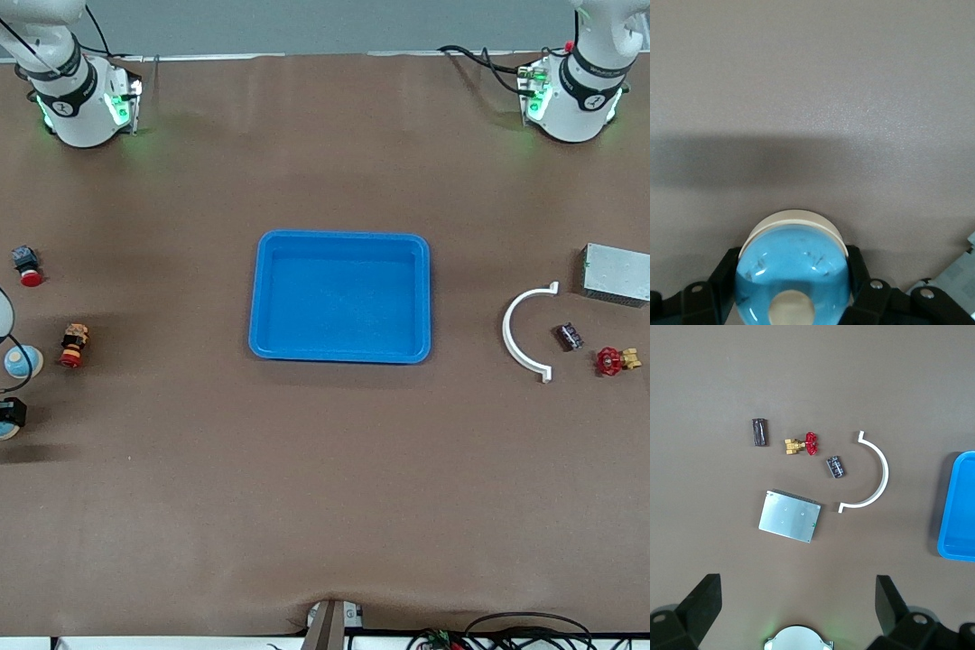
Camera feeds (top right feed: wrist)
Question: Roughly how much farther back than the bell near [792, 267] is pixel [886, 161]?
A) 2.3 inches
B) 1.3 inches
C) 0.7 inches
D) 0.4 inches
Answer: B

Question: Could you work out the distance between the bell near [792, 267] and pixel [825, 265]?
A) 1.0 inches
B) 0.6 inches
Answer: B

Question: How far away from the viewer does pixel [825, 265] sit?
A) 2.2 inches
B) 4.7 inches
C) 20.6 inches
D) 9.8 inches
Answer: B

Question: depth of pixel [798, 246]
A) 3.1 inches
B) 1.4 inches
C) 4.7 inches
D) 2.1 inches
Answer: C

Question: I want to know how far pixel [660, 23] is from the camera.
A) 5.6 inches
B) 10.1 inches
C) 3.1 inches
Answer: A

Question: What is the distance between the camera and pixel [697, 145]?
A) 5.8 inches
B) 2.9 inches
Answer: A

